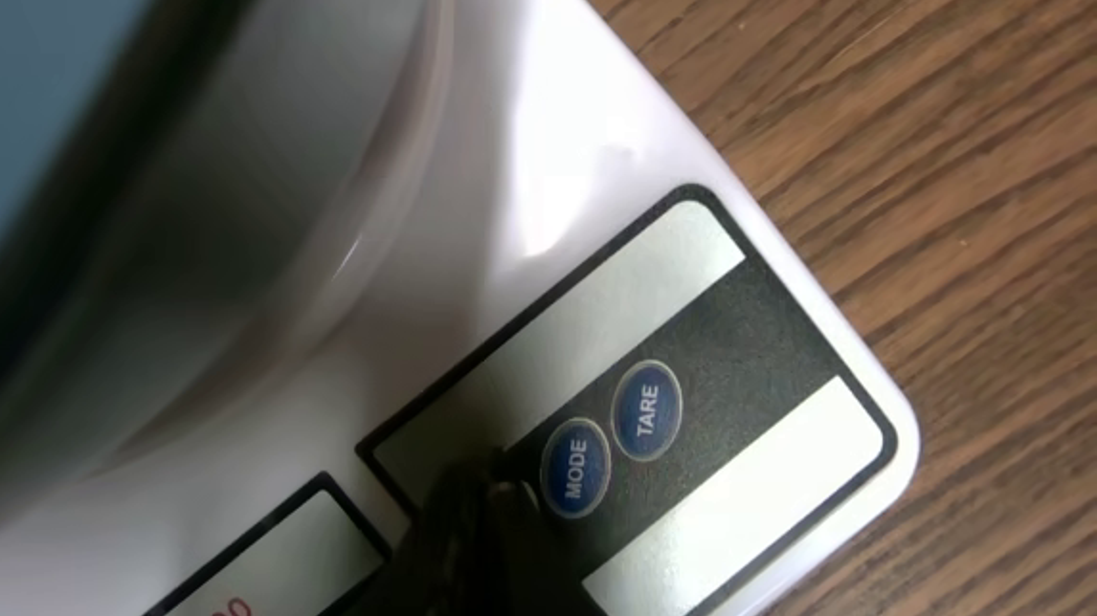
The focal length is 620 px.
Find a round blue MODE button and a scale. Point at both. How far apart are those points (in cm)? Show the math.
Round blue MODE button: pixel (575, 469), depth ≈ 9.7 cm
Scale: pixel (596, 326), depth ≈ 9.6 cm
Gap across the image ≈ 2.3 cm
Depth gap = 9.7 - 9.6 = 0.1 cm
Straight-line distance = sqrt(gap across the image^2 + depth gap^2) = sqrt(2.3^2 + 0.1^2) = 2.3 cm
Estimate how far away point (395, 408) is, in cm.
9.6
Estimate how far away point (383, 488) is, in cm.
9.6
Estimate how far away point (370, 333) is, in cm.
9.6
